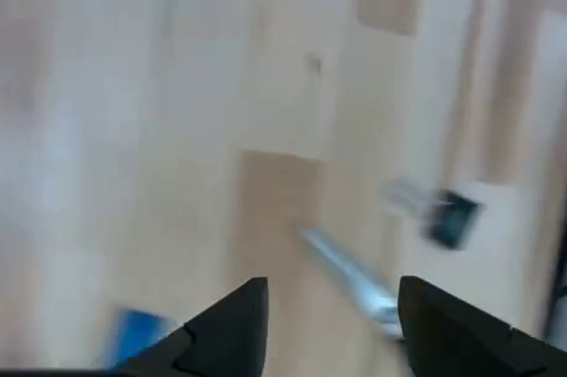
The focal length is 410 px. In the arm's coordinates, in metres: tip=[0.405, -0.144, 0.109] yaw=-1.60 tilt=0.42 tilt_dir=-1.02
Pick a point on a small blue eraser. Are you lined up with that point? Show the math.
Small blue eraser: at (136, 337)
Where the gripper would land: (245, 237)
Offset right in the picture ≈ -0.058 m
Offset up in the picture ≈ -0.049 m
Picture right, in the arm's axes = (cos(yaw), sin(yaw)) = (cos(-1.60), sin(-1.60)) = (-0.029, -1.000)
Picture up, in the arm's axes = (-sin(yaw), cos(yaw)) = (1.000, -0.029)
Move = offset right * picture right + offset up * picture up = -0.058 * (-0.029, -1.000) + (-0.049) * (1.000, -0.029) = (-0.047, 0.059) m
Target = tip + move = (0.405, -0.144) + (-0.047, 0.059) = (0.358, -0.085) m
Length of the move = sqrt((-0.047)^2 + 0.059^2) = 0.075 m
Lined up (within 0.02 m)? 0.075 >= 0.02, so no
